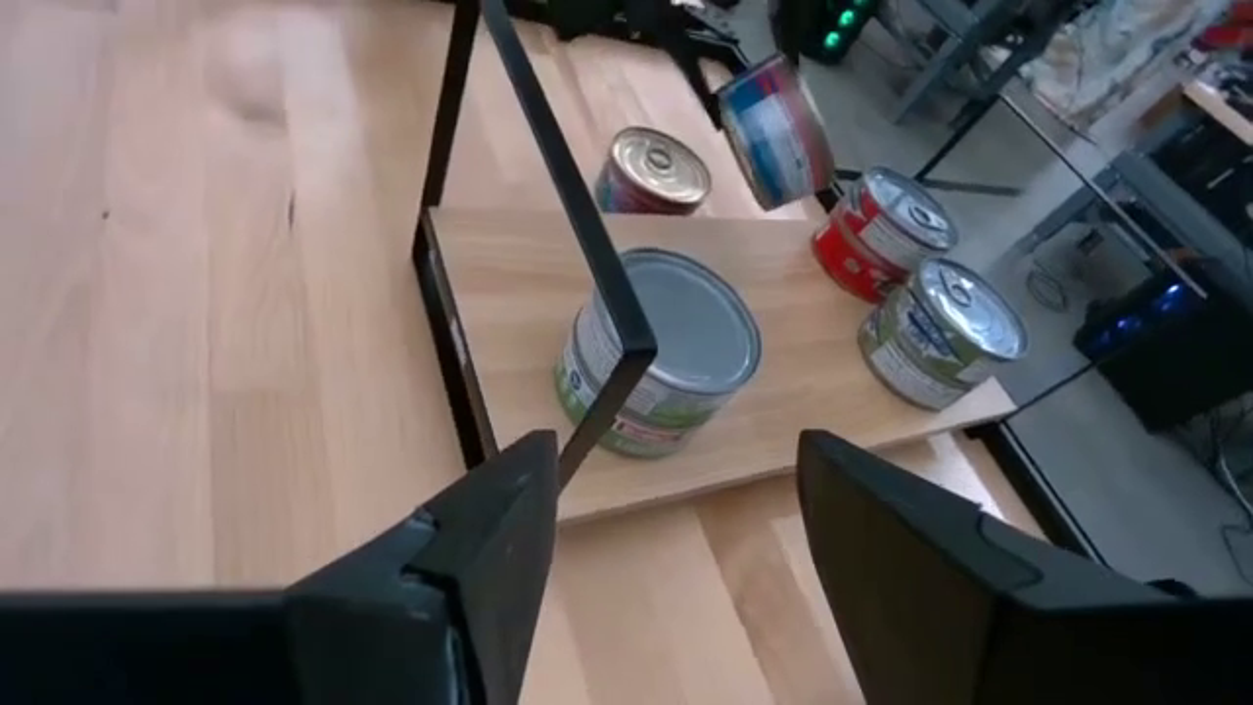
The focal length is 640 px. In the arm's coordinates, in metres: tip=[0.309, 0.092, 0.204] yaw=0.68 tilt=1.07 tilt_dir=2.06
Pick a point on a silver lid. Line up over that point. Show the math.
Silver lid: pixel (662, 167)
Going straight down, the gripper lands at: (487, 695)
Offset right in the picture ~ 0.080 m
Offset up in the picture ~ 0.363 m
Picture right, in the arm's axes = (cos(yaw), sin(yaw)) = (cos(0.68), sin(0.68)) = (0.778, 0.629)
Picture up, in the arm's axes = (-sin(yaw), cos(yaw)) = (-0.629, 0.778)
Move = offset right * picture right + offset up * picture up = 0.080 * (0.778, 0.629) + 0.363 * (-0.629, 0.778) = (-0.166, 0.333) m
Goal = tip + move = (0.309, 0.092) + (-0.166, 0.333) = (0.143, 0.425) m
Distance to move = sqrt((-0.166)**2 + 0.333**2) = 0.372 m
Lined up before the move (within 0.02 m)? 0.372 >= 0.02, so no
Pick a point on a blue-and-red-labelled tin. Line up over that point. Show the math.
Blue-and-red-labelled tin: pixel (772, 126)
Going straight down, the gripper lands at: (487, 695)
Offset right in the picture ~ 0.097 m
Offset up in the picture ~ 0.260 m
Picture right, in the arm's axes = (cos(yaw), sin(yaw)) = (cos(0.68), sin(0.68)) = (0.778, 0.629)
Picture up, in the arm's axes = (-sin(yaw), cos(yaw)) = (-0.629, 0.778)
Move = offset right * picture right + offset up * picture up = 0.097 * (0.778, 0.629) + 0.260 * (-0.629, 0.778) = (-0.088, 0.263) m
Goal = tip + move = (0.309, 0.092) + (-0.088, 0.263) = (0.221, 0.355) m
Distance to move = sqrt((-0.088)**2 + 0.263**2) = 0.277 m
Lined up before the move (within 0.02 m)? 0.277 >= 0.02, so no
